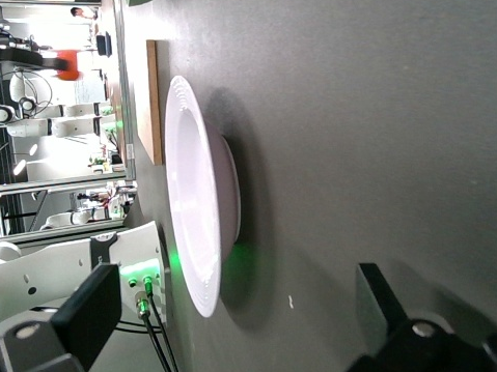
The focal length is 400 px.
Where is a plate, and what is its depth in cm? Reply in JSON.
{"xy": [217, 224], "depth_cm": 28.0}
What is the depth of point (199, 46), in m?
0.426
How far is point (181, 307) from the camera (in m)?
0.701
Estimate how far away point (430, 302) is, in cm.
14.6
